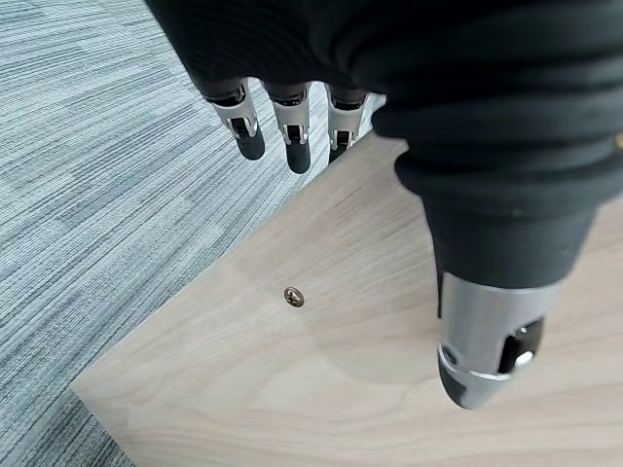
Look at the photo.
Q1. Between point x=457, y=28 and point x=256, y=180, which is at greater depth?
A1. point x=256, y=180

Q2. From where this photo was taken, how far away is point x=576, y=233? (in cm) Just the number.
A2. 5.1

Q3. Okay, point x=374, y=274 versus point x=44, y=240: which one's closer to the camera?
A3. point x=374, y=274

